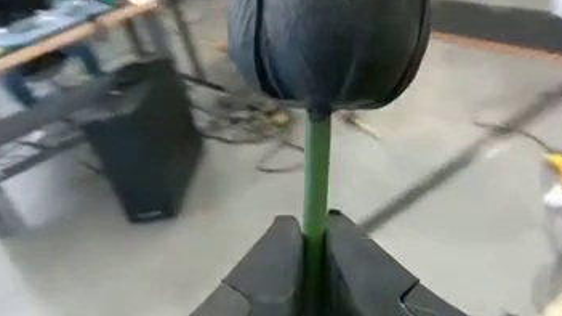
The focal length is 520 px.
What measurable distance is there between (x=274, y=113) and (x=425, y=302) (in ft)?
9.724

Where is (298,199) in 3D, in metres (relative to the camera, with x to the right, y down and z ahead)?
(0.075, 0.182, 2.293)

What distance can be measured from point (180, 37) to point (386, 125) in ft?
4.950

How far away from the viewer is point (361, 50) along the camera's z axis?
0.087 meters

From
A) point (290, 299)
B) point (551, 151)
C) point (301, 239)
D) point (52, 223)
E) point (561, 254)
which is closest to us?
point (290, 299)

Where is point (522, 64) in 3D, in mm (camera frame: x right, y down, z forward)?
(1258, -485, 2744)

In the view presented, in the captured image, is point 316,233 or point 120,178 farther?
point 120,178

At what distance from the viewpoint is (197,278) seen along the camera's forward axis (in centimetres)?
202.9

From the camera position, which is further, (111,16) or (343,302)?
(111,16)

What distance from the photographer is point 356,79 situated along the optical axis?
0.296ft

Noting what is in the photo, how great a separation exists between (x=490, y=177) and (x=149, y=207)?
57.70 inches

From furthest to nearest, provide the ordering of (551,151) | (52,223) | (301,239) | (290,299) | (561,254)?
(52,223), (551,151), (561,254), (301,239), (290,299)

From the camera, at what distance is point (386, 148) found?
8.025 feet

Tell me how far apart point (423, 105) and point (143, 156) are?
142.4 cm

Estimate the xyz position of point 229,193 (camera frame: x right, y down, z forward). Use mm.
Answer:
(-245, 166, 2460)

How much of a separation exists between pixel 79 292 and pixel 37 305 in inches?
7.19

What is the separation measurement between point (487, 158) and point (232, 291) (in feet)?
7.517

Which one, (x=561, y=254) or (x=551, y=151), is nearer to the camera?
(x=561, y=254)

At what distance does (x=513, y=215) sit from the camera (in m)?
1.885

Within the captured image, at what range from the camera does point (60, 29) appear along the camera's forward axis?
7.724ft

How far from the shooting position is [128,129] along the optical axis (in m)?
2.134

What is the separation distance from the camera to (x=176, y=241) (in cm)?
224.9

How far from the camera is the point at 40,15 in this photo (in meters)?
2.602
